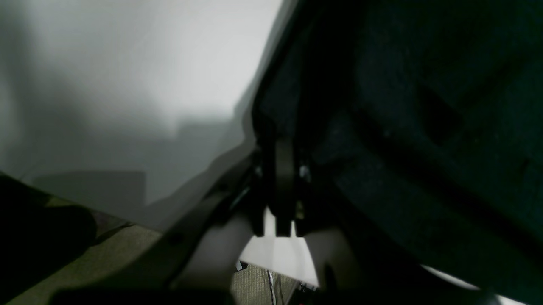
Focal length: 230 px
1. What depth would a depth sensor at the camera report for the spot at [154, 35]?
~12.8 cm.
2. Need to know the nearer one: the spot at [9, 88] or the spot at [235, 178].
The spot at [235, 178].
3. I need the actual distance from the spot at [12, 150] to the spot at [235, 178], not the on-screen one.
~13.7 cm.
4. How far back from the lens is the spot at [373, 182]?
~12.9 cm.
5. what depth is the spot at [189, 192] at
~12.9 cm.
